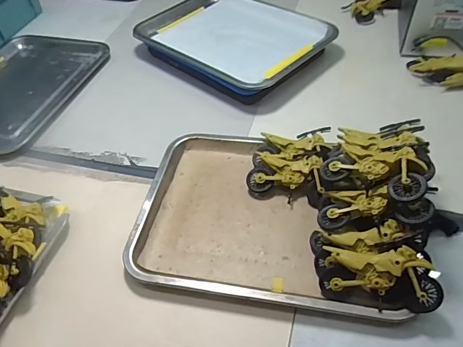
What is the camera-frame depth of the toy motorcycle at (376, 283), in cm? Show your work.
Opposite edges: (320, 265), (442, 292)
Physical span across the view ≈ 13.3 cm
Apparent span = √((442 − 320)² + (292 − 265)²) = 125 px
Focal length ≈ 370 px
Distance = focal length × physical span / apparent span = 370 × 13.3 / 125 = 39.4 cm
